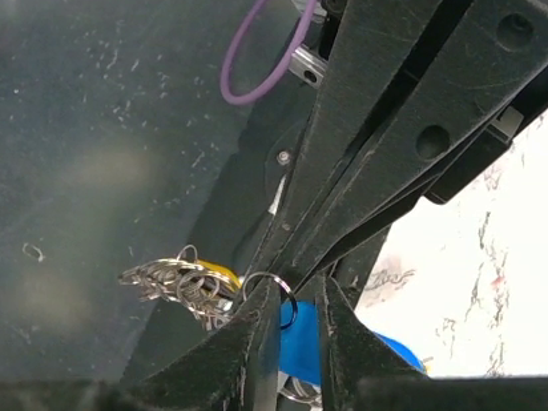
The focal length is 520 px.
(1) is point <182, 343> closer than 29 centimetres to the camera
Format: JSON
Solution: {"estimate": false}
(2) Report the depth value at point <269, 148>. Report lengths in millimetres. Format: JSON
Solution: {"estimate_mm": 459}
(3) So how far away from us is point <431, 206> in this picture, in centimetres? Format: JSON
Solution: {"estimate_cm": 40.9}
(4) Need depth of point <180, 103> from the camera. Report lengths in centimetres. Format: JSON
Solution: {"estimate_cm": 49.9}
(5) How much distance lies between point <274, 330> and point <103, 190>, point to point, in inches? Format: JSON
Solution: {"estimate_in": 15.9}
